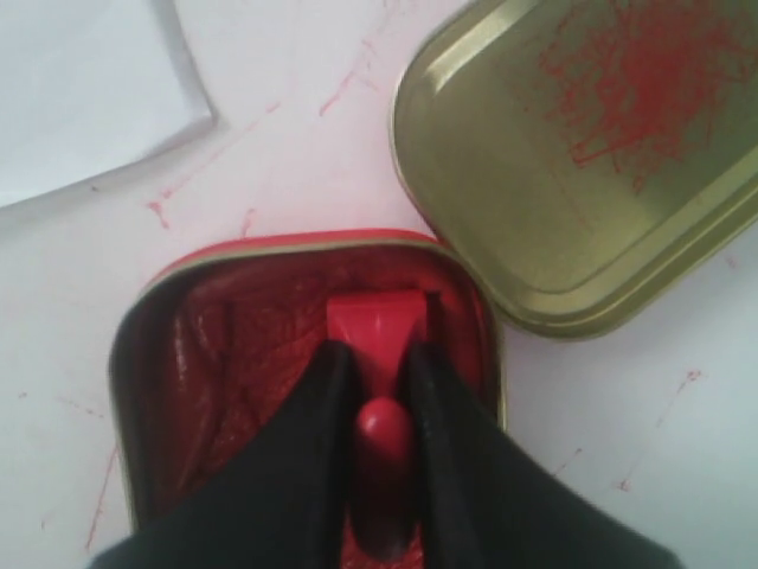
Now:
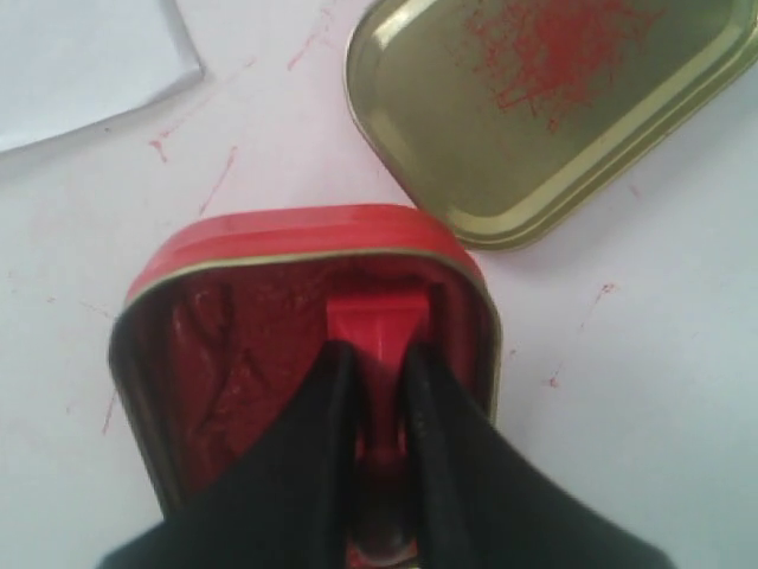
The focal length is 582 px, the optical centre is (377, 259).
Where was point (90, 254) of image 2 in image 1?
[71, 339]
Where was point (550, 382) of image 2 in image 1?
[621, 485]
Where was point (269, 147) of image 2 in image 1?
[293, 210]
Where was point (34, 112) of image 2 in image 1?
[5, 167]
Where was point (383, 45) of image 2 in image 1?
[437, 85]
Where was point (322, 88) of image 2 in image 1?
[360, 138]
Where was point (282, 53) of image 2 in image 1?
[312, 96]
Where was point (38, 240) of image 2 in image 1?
[8, 322]
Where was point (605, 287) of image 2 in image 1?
[691, 374]
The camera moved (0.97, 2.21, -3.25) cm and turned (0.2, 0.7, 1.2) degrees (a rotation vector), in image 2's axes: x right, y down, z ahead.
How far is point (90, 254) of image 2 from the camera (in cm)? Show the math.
Match in image 1: (71, 339)
Lens distortion: small
Without the rotation = (71, 339) rotated by (-0.2, -0.7, -1.2) degrees = (63, 348)
Shift in y = 348 - 254 = 94 px
Pixels from centre = 348 - 259 = 89 px
Depth = (focal length * move down - pixels from centre * move ahead) / shift = (582 * 2.21 - 89 * (-3.25)) / 94 = (1286.22 - (-289.25)) / 94 = 1575.47 / 94 = 16.8 cm
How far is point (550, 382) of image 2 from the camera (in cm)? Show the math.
Match in image 1: (621, 485)
Lens distortion: small
Without the rotation = (621, 485) rotated by (-0.2, -0.7, -1.2) degrees = (618, 481)
Shift in y = 481 - 382 = 99 px
Pixels from centre = 481 - 259 = 222 px
Depth = (focal length * move down - pixels from centre * move ahead) / shift = (582 * 2.21 - 222 * (-3.25)) / 99 = (1286.22 - (-721.5)) / 99 = 2007.72 / 99 = 20.3 cm
